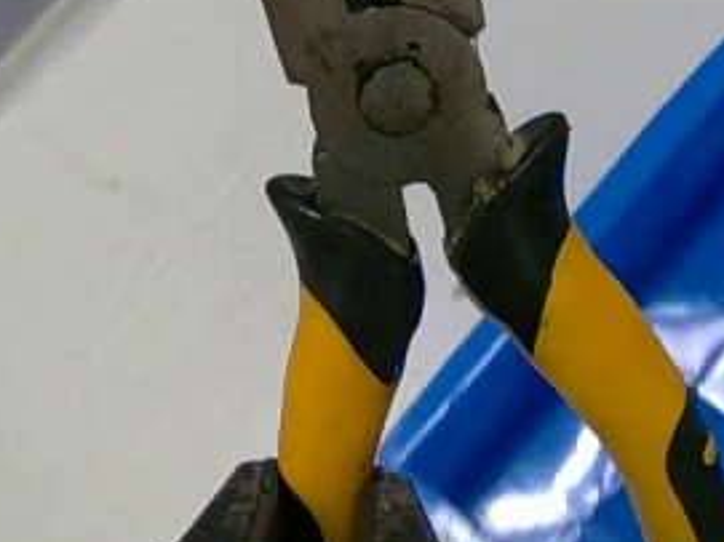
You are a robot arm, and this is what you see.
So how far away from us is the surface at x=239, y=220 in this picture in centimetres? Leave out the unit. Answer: 44.1
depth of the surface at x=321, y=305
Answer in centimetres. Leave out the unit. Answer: 11.7
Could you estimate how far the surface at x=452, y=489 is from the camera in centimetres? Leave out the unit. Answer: 37.4
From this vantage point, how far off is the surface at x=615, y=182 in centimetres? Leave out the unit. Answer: 32.6
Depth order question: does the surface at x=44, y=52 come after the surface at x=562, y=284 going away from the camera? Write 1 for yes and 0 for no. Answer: 1
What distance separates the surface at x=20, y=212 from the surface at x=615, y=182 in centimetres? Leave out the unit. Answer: 26.8
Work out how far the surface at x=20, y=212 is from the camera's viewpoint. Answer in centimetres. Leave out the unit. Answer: 46.7
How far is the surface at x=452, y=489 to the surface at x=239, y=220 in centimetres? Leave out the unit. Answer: 14.6
